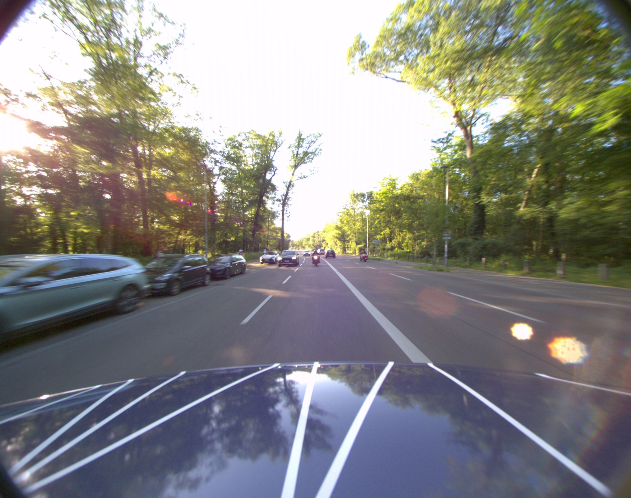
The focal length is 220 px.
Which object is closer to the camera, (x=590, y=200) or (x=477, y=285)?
(x=477, y=285)

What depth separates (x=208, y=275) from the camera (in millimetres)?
10723

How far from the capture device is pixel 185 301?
7.97 m

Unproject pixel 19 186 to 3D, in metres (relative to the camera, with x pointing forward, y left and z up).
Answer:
(15.92, 21.36, 4.66)

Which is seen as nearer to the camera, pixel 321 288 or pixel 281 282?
pixel 321 288

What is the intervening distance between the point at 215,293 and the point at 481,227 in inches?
922

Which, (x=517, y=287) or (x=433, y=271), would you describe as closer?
(x=517, y=287)

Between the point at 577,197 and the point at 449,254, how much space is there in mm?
13902

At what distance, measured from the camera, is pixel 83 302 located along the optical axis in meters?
4.80

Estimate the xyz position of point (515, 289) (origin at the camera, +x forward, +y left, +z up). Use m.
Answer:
(8.64, -7.77, -1.48)

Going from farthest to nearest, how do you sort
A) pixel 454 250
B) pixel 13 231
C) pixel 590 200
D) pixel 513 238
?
pixel 454 250
pixel 513 238
pixel 590 200
pixel 13 231

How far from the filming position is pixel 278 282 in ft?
38.3

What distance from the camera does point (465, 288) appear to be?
8.91 metres

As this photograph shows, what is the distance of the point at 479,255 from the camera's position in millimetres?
21003

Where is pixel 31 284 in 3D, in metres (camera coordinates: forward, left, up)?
(4.80, 6.18, -0.72)

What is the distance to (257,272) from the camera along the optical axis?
17634 mm

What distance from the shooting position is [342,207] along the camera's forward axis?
221 feet

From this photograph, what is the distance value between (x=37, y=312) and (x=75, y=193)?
10410 millimetres

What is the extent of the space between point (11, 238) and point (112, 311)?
5.45 metres

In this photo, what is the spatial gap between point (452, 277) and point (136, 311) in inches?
557

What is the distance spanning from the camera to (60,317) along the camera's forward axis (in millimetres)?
4383

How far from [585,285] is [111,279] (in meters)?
17.2

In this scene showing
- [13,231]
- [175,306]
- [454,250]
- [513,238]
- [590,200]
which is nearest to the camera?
[175,306]
